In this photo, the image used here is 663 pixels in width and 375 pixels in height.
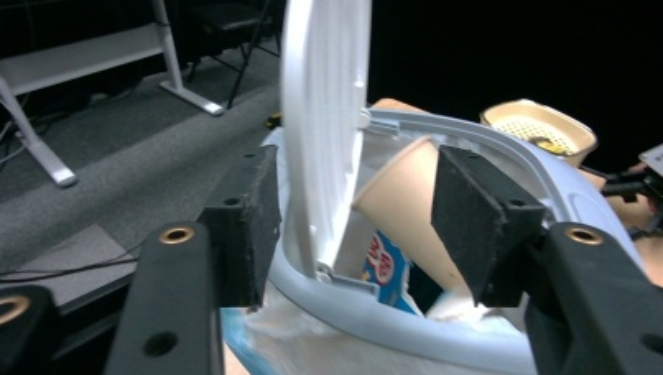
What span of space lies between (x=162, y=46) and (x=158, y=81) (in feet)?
0.962

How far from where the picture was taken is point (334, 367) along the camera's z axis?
0.528 feet

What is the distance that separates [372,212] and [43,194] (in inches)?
66.42

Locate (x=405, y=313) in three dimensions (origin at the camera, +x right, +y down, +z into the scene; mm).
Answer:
(32, 54, 153)

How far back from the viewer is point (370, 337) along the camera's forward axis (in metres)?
0.148

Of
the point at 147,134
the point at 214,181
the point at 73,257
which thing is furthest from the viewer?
the point at 147,134

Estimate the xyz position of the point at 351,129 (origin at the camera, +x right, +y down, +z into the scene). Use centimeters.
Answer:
(1.3, -3.9, 24.0)

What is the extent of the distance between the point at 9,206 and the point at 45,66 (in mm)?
635

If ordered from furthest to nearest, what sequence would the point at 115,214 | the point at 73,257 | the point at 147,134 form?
1. the point at 147,134
2. the point at 115,214
3. the point at 73,257

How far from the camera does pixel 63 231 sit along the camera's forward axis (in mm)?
1306

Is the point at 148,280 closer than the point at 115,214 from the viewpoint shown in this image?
Yes

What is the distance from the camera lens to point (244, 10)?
1996 millimetres

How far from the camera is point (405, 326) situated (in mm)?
148

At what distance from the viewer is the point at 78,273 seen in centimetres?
117.6

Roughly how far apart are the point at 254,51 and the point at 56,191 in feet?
5.401

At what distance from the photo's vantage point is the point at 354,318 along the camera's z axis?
0.497ft

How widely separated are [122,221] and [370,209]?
1403 millimetres

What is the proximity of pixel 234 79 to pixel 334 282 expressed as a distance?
2.264 meters

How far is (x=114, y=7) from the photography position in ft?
5.954

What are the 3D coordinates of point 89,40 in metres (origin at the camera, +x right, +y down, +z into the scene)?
(-1.199, -0.731, 1.754)

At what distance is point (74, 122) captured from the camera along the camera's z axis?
1.818m

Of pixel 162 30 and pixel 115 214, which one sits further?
pixel 162 30
